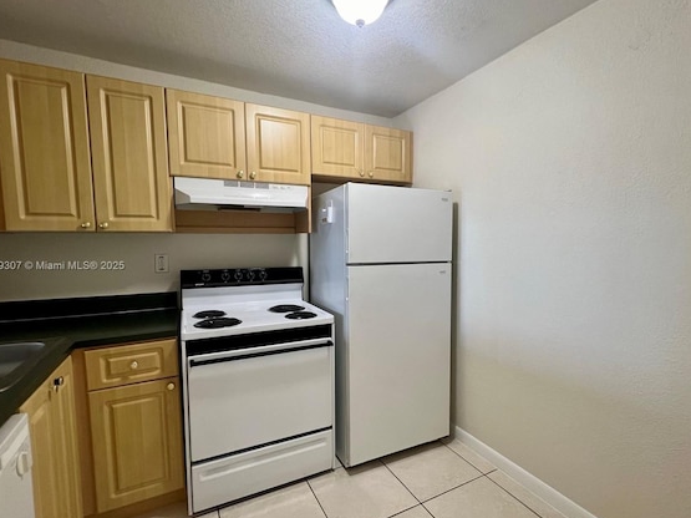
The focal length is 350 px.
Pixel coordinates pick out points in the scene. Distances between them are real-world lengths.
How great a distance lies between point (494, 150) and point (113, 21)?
1.99 metres

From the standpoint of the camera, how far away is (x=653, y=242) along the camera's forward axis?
1.32 meters

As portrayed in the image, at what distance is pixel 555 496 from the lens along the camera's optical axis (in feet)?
5.54

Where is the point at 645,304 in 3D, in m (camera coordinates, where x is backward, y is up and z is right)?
(-1.35, -0.18, 1.20)

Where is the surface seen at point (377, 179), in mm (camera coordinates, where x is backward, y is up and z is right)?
(-2512, 558, 237)

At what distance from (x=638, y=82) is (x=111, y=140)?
2368mm

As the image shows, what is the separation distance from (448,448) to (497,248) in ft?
4.36

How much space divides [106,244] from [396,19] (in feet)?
6.50

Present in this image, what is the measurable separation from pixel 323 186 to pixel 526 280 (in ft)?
5.07

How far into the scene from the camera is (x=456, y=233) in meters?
2.30

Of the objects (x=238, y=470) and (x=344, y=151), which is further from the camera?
(x=344, y=151)

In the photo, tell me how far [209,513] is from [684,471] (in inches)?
80.8

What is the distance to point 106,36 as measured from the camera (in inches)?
71.8

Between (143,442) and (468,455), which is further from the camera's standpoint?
(468,455)

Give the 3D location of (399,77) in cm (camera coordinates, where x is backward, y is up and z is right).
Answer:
(-219, 111, 34)

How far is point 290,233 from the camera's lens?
8.33ft

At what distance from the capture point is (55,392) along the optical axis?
1.38 m

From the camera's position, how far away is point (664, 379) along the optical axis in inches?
51.0

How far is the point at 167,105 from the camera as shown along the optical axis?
6.29 ft

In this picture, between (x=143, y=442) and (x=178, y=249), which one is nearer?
(x=143, y=442)

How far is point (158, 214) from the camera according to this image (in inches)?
76.6
